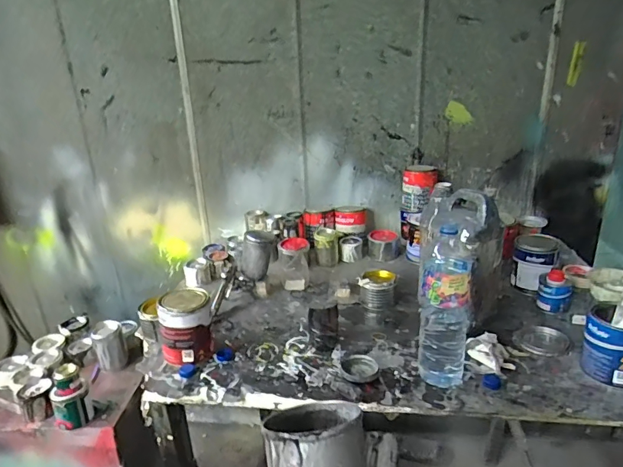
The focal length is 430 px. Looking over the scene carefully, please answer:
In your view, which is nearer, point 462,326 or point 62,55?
point 462,326

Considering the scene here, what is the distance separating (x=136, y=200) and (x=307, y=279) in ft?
2.65

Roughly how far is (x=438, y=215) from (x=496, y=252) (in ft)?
0.49

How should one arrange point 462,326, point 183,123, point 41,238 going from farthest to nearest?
1. point 41,238
2. point 183,123
3. point 462,326

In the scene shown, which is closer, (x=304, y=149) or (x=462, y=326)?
(x=462, y=326)

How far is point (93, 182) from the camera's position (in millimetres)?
1659

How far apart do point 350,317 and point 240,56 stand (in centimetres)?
91.3

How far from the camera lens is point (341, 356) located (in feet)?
3.12

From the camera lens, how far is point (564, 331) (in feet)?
3.24

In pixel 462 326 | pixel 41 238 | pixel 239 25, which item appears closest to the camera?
pixel 462 326

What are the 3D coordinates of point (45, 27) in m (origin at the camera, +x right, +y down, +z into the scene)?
(-0.872, -0.676, 1.421)

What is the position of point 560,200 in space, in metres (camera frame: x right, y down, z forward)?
(0.888, -0.117, 1.548)

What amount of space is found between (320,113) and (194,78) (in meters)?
0.43

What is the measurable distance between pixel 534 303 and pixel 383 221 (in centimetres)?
70.1

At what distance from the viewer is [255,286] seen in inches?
48.39

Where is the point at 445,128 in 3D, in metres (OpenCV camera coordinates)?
(0.450, -0.351, 1.451)

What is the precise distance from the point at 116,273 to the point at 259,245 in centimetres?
94.4

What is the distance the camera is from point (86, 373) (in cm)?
110.9

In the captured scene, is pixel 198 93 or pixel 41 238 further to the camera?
pixel 41 238

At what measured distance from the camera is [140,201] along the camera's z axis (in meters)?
1.67

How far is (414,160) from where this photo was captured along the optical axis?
4.929 feet

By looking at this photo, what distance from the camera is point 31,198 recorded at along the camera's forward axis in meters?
1.71

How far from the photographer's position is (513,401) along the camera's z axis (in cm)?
79.1
